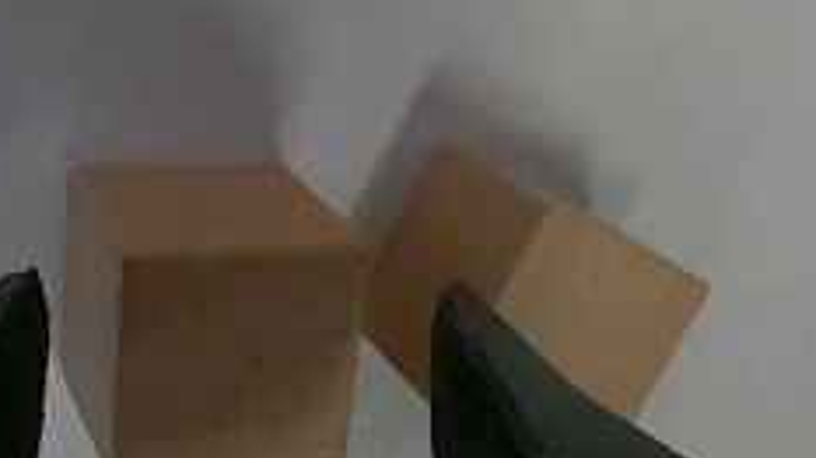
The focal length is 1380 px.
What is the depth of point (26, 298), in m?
0.142
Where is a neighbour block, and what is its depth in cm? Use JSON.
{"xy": [544, 291], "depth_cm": 17.1}
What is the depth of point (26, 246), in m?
0.177
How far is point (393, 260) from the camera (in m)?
0.191
